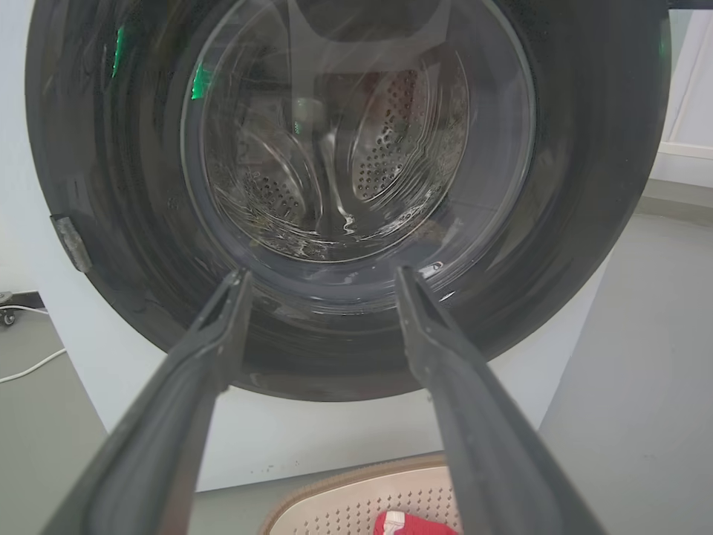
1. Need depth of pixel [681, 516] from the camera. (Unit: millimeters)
526
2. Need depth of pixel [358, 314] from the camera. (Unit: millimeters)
381
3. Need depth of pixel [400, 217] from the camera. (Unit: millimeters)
413
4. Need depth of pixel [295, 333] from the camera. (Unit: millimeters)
363
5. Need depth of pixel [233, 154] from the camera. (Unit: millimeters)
323
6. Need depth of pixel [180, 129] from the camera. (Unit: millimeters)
273
